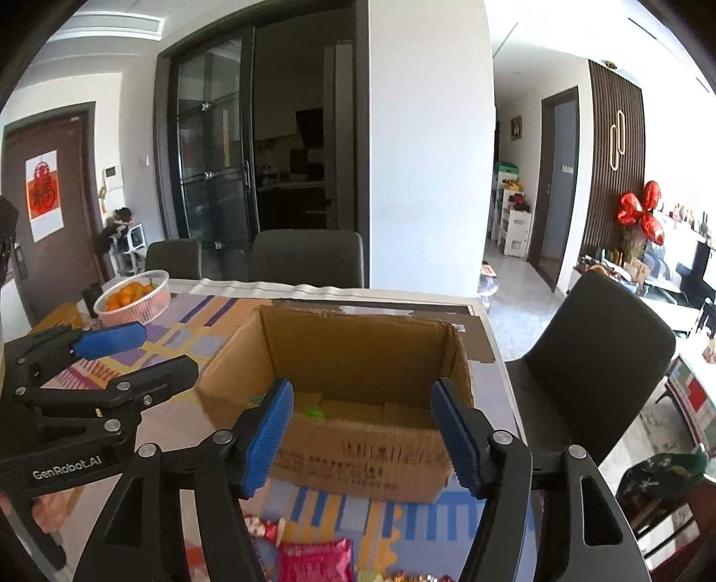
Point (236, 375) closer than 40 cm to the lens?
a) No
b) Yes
b

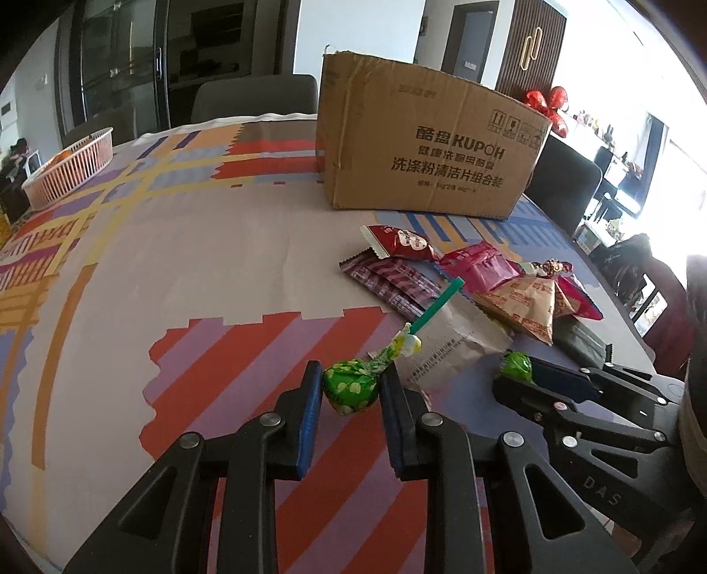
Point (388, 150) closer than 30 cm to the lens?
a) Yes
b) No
a

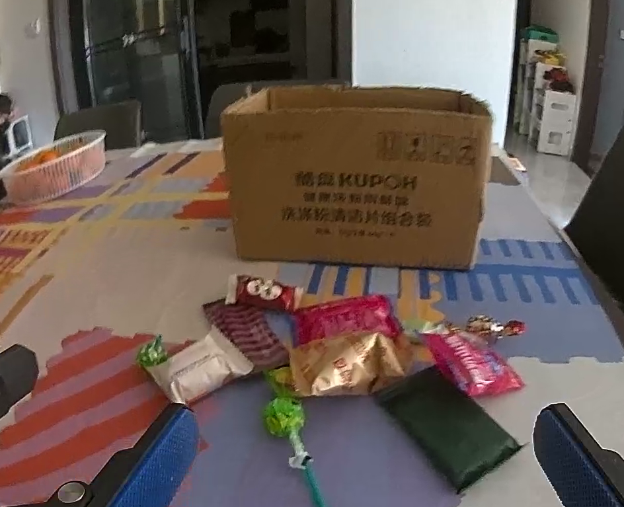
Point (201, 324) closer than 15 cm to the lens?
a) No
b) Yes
a

